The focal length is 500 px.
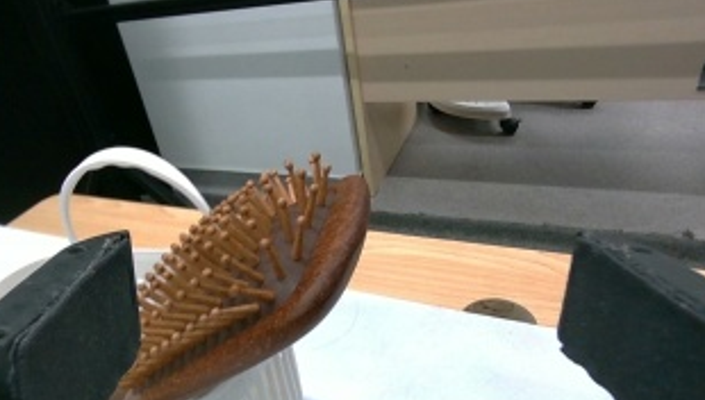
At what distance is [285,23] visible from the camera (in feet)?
4.46

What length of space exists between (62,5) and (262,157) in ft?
2.31

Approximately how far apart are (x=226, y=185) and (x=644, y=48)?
4.151ft

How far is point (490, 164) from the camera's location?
1671 millimetres

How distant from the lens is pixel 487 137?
6.006ft

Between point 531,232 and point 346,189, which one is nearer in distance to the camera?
point 346,189

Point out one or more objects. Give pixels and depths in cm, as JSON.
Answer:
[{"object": "brush", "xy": [278, 280], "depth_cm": 14.4}]

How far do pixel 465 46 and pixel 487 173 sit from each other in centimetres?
49.1

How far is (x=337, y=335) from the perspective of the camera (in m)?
0.32

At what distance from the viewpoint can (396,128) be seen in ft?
5.83

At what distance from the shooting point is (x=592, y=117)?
1.85 metres

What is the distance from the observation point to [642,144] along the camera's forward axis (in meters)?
1.66

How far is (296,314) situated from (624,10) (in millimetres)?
1227

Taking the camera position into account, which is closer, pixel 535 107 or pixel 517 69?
pixel 517 69

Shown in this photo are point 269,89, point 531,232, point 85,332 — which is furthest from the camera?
point 269,89

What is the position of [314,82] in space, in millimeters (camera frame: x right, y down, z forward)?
(-111, -333, 1422)

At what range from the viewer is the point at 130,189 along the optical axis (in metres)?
1.52

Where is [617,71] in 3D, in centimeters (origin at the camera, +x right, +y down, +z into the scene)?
(59.8, -29.1, 119.8)
